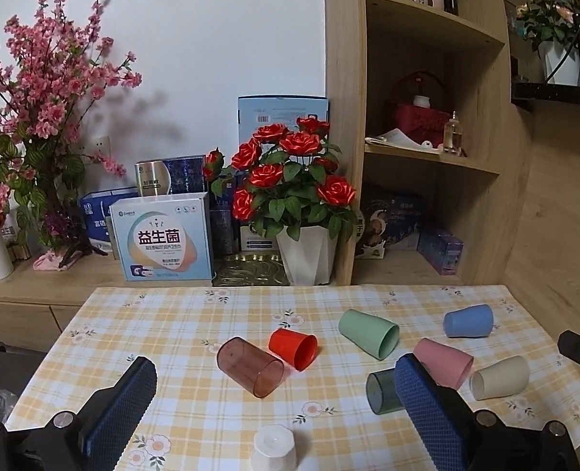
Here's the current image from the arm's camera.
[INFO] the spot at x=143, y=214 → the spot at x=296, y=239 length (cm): 42.1
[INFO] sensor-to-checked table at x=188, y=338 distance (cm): 53.8
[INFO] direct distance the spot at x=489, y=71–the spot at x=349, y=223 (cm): 64.2
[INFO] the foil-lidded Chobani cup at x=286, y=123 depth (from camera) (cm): Not found
